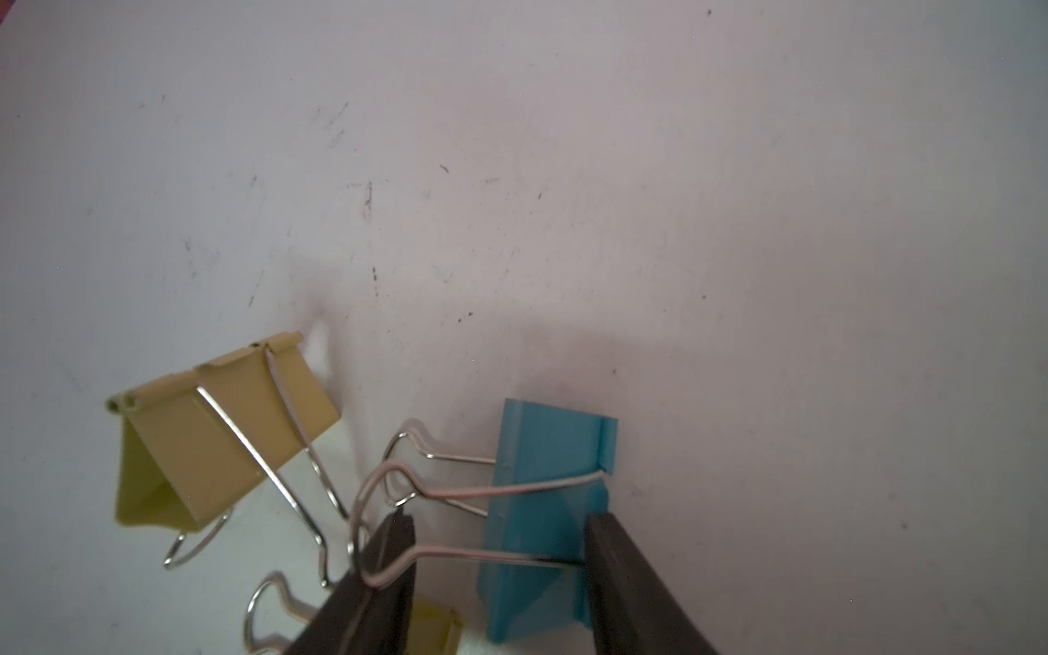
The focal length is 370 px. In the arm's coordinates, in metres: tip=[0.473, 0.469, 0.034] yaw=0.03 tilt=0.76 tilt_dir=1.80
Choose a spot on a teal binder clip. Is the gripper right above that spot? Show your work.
Teal binder clip: at (554, 460)
Going straight down, the gripper lands at: (510, 536)
Offset right in the picture ≈ 0.012 m
Offset up in the picture ≈ 0.018 m
Picture right, in the arm's axes = (cos(yaw), sin(yaw)) = (cos(0.03), sin(0.03)) = (1.000, 0.030)
Picture up, in the arm's axes = (-sin(yaw), cos(yaw)) = (-0.030, 1.000)
Move = offset right × picture right + offset up × picture up = 0.012 × (1.000, 0.030) + 0.018 × (-0.030, 1.000) = (0.011, 0.018) m
Target = tip + move = (0.473, 0.469) + (0.011, 0.018) = (0.484, 0.487) m
Distance to move = √(0.011² + 0.018²) = 0.021 m
Lined up (within 0.02 m)? 0.021 ≥ 0.02, so no
